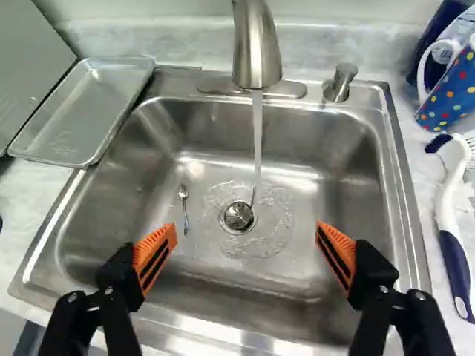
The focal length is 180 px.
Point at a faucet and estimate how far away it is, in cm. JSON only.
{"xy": [257, 62], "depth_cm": 16.8}
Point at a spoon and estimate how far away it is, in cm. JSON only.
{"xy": [182, 192], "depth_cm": 54.5}
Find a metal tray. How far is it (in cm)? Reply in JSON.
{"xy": [70, 133], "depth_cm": 39.2}
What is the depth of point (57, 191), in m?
0.341
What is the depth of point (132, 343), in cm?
8.0
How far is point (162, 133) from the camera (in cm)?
49.0
